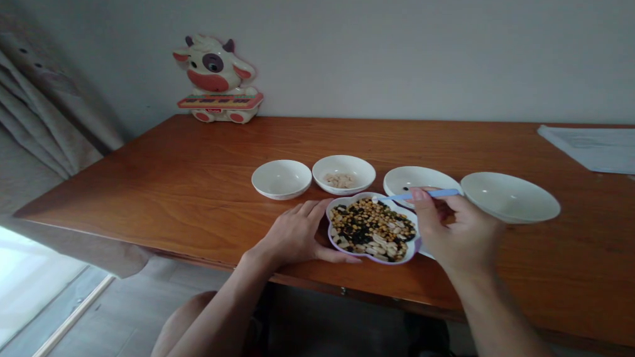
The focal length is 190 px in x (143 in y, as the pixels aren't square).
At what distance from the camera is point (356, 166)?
416 mm

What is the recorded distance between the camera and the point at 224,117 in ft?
2.094

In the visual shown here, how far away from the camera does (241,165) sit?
490 mm

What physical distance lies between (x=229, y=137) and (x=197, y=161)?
0.534ft

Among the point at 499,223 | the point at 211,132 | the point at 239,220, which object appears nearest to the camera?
the point at 499,223

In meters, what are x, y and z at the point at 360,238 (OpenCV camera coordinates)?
(0.064, 0.121, 0.320)

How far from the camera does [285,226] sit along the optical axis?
1.005 feet

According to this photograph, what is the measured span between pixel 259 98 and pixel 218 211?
49.1 cm

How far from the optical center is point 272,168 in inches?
15.42

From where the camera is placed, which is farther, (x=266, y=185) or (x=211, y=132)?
(x=211, y=132)

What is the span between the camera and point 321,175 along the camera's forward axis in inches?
16.38

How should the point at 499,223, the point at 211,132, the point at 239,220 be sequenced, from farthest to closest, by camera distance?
the point at 211,132, the point at 239,220, the point at 499,223

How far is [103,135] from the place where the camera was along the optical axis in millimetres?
492

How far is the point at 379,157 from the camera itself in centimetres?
50.6

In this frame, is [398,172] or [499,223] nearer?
[499,223]

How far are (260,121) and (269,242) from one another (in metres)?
0.567

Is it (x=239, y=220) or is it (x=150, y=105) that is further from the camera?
(x=150, y=105)

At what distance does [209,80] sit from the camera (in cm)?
53.6

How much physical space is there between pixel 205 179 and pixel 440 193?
0.464 m

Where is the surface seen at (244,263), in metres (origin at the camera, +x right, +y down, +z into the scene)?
(-0.104, 0.157, 0.273)

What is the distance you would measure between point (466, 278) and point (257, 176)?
338 millimetres

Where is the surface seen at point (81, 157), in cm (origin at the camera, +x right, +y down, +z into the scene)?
(-66.4, -7.6, 45.8)

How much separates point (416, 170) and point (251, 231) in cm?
33.6
